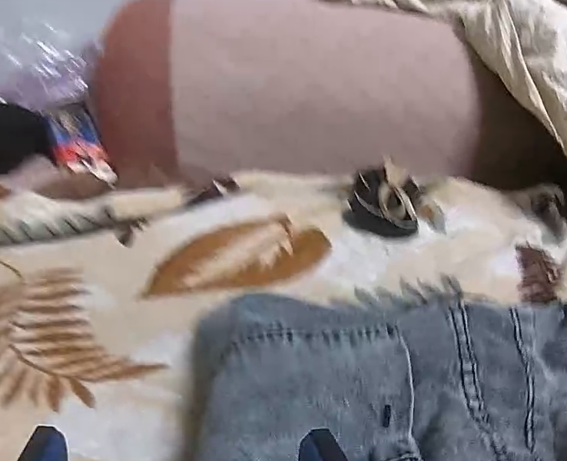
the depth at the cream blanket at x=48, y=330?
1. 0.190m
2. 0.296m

2. 0.296m

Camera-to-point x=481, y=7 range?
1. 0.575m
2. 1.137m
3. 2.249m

1. 0.575m

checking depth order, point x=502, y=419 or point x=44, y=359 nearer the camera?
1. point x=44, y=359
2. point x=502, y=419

2. point x=502, y=419

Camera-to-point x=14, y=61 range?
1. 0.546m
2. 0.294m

1. 0.546m

